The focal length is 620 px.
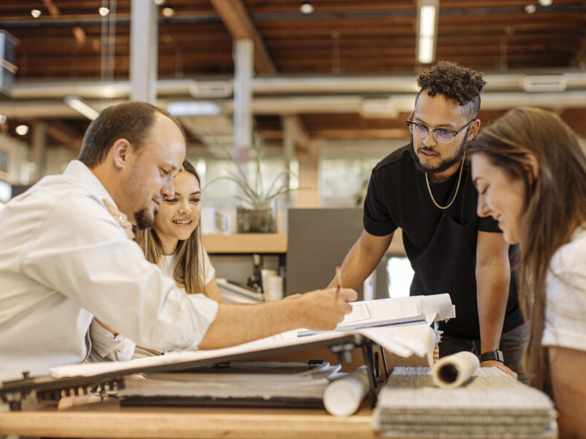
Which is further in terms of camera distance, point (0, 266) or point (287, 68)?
point (287, 68)

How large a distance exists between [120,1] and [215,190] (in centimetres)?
578

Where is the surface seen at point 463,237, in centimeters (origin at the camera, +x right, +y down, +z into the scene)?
(50, 5, 180)

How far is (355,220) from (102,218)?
1.50 metres

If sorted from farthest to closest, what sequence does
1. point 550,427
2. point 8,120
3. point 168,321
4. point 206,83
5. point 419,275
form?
point 8,120 > point 206,83 > point 419,275 > point 168,321 > point 550,427

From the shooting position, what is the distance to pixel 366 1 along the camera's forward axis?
7.45 m

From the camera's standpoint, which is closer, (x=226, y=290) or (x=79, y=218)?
(x=79, y=218)

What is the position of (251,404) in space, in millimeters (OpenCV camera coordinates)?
(-59, 264, 880)

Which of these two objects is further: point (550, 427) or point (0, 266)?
point (0, 266)

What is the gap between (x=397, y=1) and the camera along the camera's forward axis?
7367mm

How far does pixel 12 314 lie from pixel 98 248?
234mm

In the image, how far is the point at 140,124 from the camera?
123 cm

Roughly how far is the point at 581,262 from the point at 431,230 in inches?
41.0

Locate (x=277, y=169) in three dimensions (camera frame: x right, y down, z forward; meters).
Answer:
(-0.31, -1.03, 12.69)

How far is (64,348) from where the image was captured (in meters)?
1.09

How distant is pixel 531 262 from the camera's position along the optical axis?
959 millimetres

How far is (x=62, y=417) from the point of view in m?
0.81

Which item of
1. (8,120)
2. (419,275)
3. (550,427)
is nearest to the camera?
(550,427)

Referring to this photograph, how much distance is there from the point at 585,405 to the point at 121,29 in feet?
28.6

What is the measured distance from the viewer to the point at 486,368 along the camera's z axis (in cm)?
122

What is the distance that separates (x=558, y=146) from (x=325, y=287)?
1466 millimetres

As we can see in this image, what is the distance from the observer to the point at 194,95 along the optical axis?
8877mm

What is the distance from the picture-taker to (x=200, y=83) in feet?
28.5
